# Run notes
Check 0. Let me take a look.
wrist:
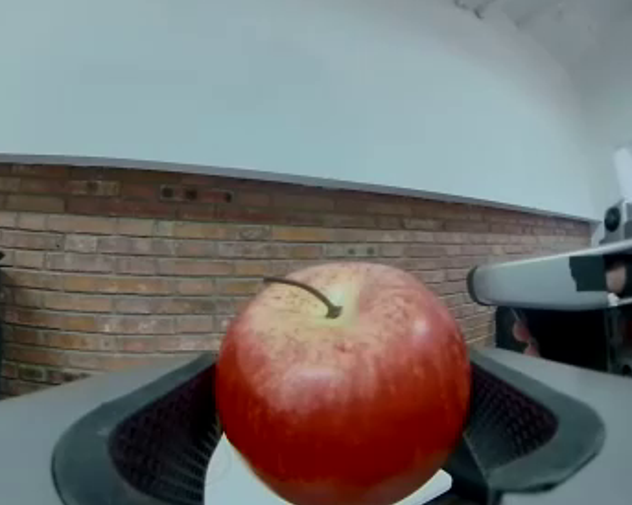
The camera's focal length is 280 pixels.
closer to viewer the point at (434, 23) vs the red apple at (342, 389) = red apple at (342, 389)
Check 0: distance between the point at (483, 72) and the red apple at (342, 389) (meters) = 1.821
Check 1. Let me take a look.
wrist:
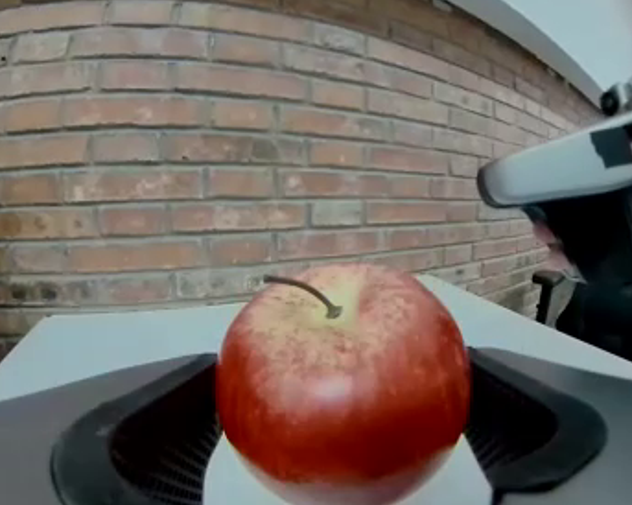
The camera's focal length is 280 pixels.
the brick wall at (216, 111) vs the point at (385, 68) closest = brick wall at (216, 111)
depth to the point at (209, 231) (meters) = 0.457
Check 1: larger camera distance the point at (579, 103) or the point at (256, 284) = point at (579, 103)
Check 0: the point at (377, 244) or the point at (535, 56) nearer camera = point at (377, 244)
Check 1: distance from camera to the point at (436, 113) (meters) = 0.561
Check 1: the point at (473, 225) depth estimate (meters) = 0.681
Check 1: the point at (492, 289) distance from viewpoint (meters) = 0.785
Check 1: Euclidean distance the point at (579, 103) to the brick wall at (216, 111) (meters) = 1.469
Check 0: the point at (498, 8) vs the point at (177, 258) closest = point at (177, 258)
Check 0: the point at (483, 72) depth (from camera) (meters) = 1.218
